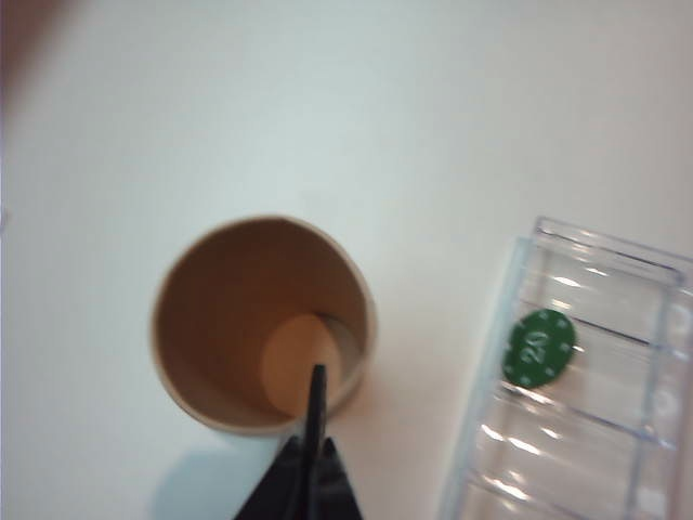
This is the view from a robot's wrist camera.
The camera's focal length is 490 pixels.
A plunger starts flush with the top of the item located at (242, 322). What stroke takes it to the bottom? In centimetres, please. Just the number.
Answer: 8.8
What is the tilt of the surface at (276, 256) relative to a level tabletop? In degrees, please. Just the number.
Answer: 77
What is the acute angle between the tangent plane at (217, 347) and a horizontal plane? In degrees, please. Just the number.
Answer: 84
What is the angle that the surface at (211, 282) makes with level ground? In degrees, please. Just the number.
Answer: 66
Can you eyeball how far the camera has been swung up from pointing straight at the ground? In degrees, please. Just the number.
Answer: 23
